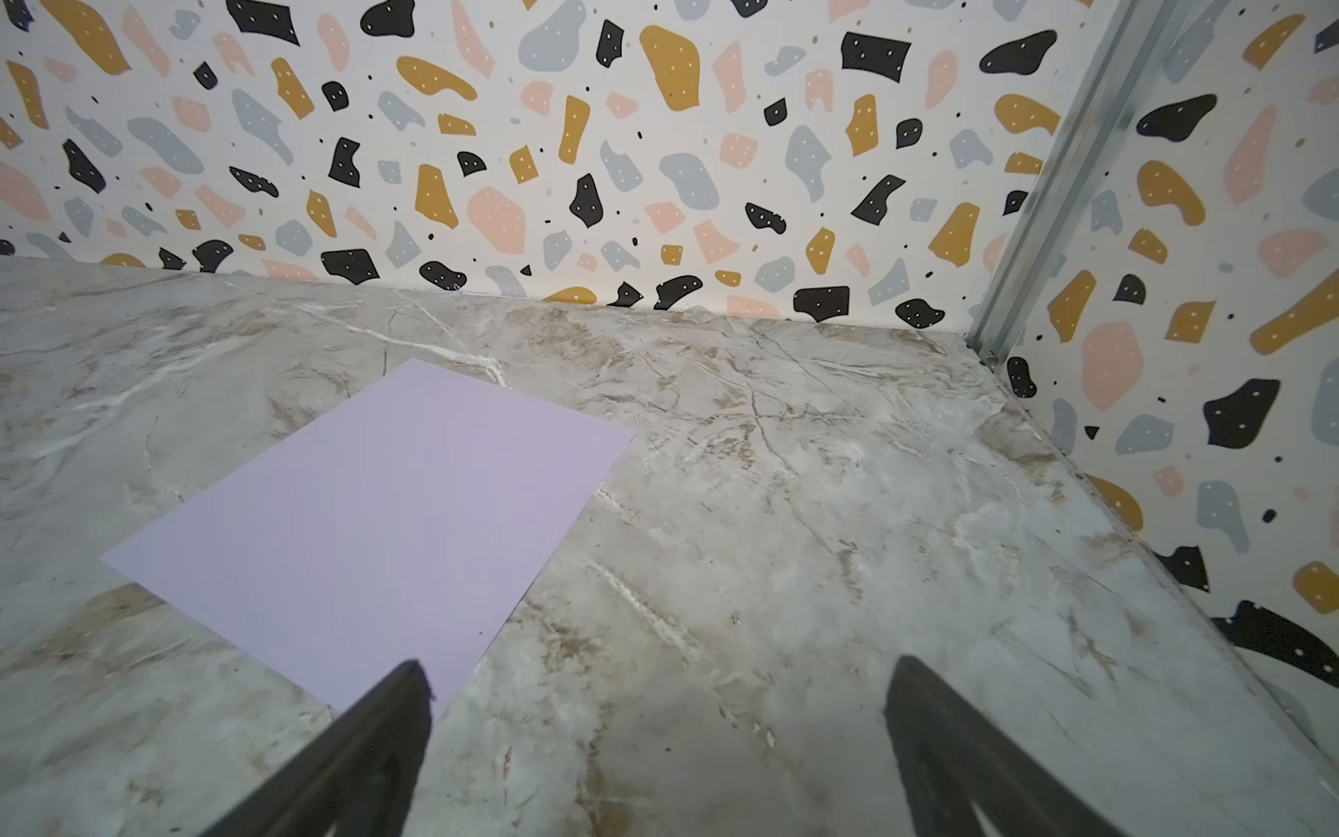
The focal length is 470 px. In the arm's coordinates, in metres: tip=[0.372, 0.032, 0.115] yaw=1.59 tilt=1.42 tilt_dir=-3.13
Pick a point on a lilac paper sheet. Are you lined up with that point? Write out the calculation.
Lilac paper sheet: pixel (365, 553)
Where the gripper would land if it went straight down: below the picture
Offset right in the picture: about -0.140 m
Offset up in the picture: about 0.109 m
Picture right, in the arm's axes = (cos(yaw), sin(yaw)) = (cos(1.59), sin(1.59)) = (-0.019, 1.000)
Picture up, in the arm's axes = (-sin(yaw), cos(yaw)) = (-1.000, -0.019)
Move = offset right * picture right + offset up * picture up = -0.140 * (-0.019, 1.000) + 0.109 * (-1.000, -0.019) = (-0.106, -0.142) m
Target = tip + move = (0.372, 0.032) + (-0.106, -0.142) = (0.266, -0.110) m
Distance to move = sqrt((-0.106)^2 + (-0.142)^2) = 0.177 m
Lined up (within 0.02 m)? 0.177 >= 0.02, so no
